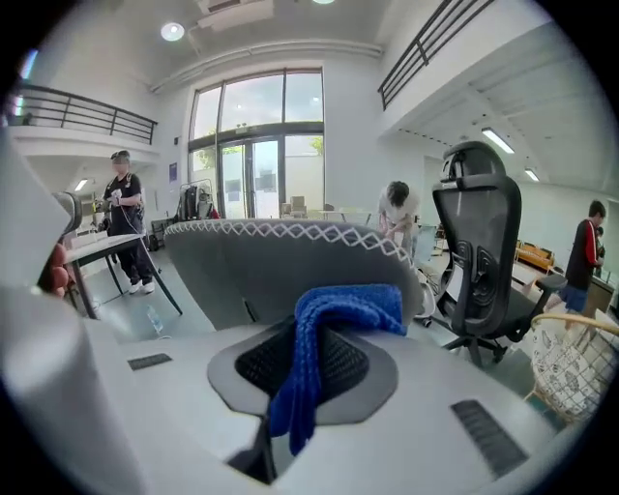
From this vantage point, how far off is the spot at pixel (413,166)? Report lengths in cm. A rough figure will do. Roughly 271 centimeters from the viewpoint.
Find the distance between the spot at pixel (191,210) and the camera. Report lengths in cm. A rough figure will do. Roughly 273 centimeters.
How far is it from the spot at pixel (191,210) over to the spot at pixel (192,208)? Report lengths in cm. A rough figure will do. ~5 centimeters
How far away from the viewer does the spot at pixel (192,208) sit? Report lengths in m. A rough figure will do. About 2.74 meters from the camera.
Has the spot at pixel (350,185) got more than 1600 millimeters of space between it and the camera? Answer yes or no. yes
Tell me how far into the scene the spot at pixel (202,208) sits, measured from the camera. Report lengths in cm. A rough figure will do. The spot at pixel (202,208) sits about 234 centimeters away.
